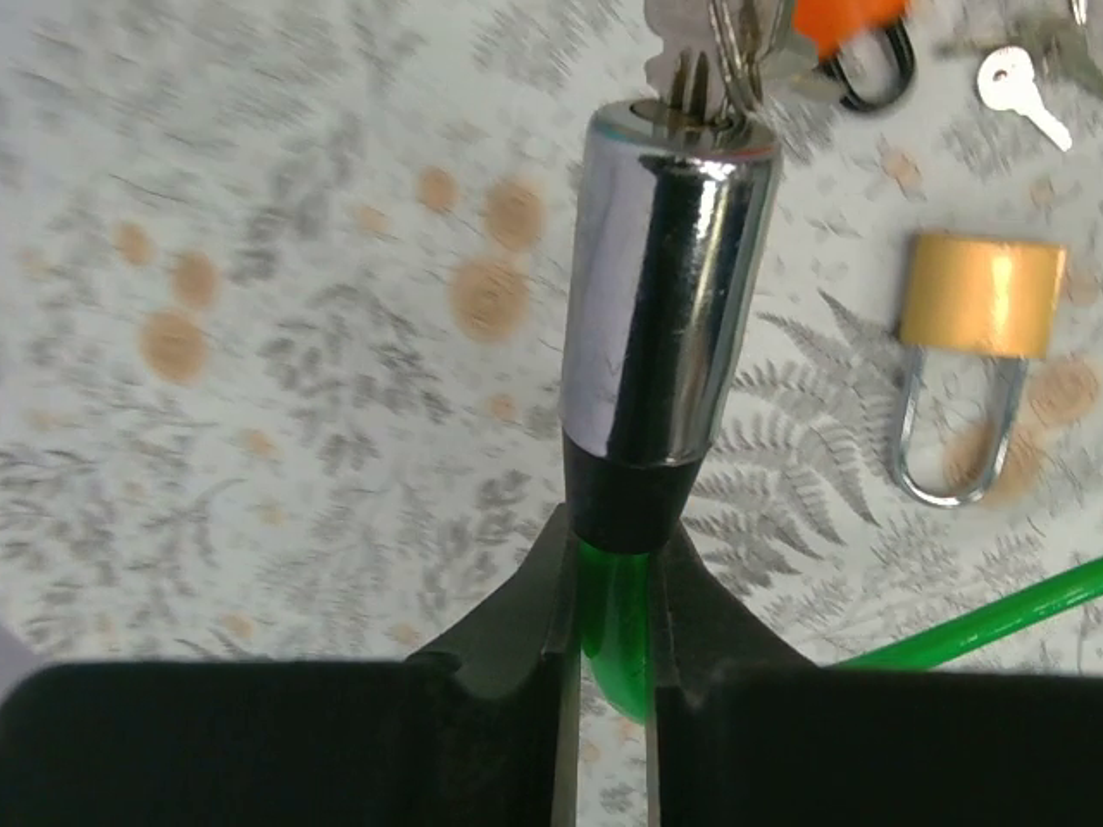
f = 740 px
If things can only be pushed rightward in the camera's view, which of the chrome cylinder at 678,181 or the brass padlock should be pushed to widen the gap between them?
the brass padlock
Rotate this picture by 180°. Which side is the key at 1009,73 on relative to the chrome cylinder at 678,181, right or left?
left
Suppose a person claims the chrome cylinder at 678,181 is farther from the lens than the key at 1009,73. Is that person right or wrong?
wrong
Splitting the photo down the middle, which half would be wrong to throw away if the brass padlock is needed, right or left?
right
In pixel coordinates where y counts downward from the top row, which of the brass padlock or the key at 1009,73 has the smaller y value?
the key
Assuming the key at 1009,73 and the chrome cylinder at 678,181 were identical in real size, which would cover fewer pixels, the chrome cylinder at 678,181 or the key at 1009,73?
the key
